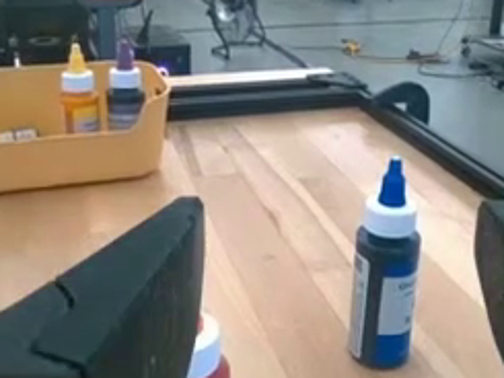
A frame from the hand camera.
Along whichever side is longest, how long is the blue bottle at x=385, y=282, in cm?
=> 11.9 centimeters
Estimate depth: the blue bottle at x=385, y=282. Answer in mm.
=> 357 millimeters
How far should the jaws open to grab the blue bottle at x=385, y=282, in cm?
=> 3.4 centimeters
